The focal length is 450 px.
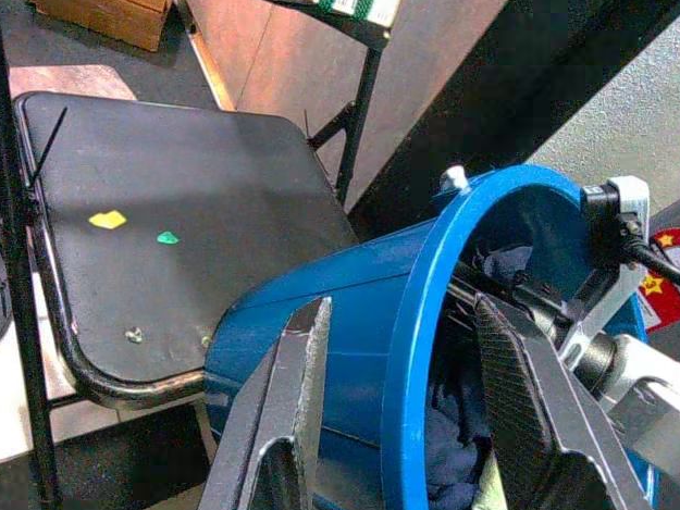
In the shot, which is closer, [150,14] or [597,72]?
[597,72]

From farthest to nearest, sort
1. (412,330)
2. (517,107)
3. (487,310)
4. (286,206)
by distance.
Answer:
(286,206), (517,107), (412,330), (487,310)

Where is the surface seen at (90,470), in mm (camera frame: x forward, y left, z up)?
(679, 385, -334)

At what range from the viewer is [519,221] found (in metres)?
0.36

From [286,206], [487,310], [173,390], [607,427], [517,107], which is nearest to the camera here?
[607,427]

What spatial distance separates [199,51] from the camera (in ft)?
4.30

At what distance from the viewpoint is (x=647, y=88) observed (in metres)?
0.51

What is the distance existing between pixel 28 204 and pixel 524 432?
50.9 centimetres

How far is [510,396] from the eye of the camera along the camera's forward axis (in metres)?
0.08

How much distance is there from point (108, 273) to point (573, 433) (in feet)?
1.48

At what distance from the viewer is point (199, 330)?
44.2 centimetres

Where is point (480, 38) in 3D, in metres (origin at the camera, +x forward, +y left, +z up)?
(0.522, -0.170, 0.262)

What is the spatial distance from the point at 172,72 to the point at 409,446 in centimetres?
129.0

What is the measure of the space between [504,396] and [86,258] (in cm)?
44.6

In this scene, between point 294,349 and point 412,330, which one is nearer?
point 294,349

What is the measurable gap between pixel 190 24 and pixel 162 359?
1.28 meters

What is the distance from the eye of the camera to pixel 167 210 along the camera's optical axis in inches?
20.03

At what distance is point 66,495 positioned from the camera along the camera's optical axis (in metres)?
0.65

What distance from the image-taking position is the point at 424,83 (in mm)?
672

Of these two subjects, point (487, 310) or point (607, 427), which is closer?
point (607, 427)

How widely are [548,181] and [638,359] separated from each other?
12.8cm

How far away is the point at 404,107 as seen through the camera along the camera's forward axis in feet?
2.31

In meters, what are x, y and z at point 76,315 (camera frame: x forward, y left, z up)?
(0.398, 0.238, -0.055)
